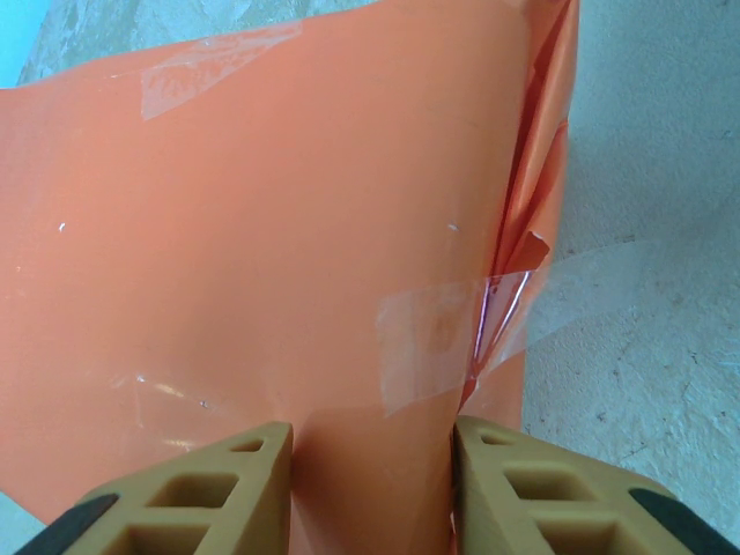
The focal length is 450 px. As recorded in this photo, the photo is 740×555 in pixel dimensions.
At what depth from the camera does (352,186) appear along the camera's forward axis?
0.093 meters

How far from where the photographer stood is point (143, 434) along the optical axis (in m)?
0.113

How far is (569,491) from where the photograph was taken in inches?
2.70

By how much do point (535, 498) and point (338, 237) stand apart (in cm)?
5.9

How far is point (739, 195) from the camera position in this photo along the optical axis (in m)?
0.124

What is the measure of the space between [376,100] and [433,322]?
0.047 metres

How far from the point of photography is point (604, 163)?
141 mm

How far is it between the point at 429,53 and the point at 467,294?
48 millimetres

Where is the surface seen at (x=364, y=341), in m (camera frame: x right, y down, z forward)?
(0.000, 0.013, 0.086)

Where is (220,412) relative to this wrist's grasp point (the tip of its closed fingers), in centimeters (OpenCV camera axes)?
(-3.4, -0.3, 0.9)

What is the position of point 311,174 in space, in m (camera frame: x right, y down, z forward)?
(-0.012, -0.022, 0.100)

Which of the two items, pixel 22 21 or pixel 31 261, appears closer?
pixel 31 261

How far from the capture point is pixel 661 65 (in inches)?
5.45

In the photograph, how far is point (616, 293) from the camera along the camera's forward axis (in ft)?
0.436

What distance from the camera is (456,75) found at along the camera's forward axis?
0.279ft

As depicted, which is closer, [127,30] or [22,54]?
[127,30]

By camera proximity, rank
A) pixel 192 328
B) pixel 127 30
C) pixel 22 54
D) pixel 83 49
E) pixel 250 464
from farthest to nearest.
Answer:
1. pixel 22 54
2. pixel 83 49
3. pixel 127 30
4. pixel 192 328
5. pixel 250 464

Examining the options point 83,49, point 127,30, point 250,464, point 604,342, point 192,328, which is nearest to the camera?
point 250,464

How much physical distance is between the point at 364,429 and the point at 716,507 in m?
0.100

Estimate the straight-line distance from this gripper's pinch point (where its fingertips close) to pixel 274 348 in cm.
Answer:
2.8

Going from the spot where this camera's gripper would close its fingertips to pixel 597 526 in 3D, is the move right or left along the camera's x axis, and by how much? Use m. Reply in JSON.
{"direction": "right", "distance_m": 0.029}

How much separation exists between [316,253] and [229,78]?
0.060 metres

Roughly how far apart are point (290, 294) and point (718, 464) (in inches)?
4.64

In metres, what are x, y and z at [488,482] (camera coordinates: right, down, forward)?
(0.018, 0.031, 0.066)

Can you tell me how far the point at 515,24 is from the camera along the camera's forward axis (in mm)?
85

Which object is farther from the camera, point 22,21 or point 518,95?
point 22,21

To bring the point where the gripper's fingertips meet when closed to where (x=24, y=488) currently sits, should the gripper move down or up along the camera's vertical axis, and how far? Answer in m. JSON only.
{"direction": "down", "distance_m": 0.029}
